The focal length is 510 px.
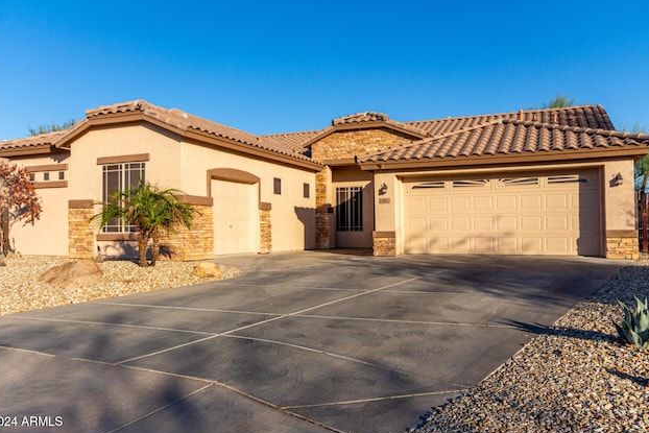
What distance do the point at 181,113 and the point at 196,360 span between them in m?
13.7

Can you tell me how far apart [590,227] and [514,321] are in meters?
9.64

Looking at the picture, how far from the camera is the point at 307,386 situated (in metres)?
4.60

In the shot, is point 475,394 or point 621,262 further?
point 621,262

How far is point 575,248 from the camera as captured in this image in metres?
15.1

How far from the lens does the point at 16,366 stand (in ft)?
17.5

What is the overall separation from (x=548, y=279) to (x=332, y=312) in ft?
17.1

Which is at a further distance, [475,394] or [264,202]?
[264,202]

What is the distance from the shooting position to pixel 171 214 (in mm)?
12665

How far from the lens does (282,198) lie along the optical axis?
2004 cm

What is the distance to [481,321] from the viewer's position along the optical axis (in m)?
6.95

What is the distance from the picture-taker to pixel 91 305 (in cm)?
905

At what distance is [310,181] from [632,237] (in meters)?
12.4

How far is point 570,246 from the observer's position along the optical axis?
15.2 m

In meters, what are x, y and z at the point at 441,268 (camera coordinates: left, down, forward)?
(-2.89, 1.28, 12.62)

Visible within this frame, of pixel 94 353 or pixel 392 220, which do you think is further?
pixel 392 220

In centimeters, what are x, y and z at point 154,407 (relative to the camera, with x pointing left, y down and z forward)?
(137, 155, 414)

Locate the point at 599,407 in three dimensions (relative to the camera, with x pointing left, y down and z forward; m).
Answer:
(-2.08, 1.44, 3.88)

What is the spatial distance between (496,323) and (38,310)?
7.44 metres

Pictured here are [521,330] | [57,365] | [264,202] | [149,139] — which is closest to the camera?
[57,365]

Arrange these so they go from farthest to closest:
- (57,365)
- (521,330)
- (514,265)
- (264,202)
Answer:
(264,202), (514,265), (521,330), (57,365)

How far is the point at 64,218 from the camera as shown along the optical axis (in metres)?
18.2

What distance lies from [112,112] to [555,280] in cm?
1349
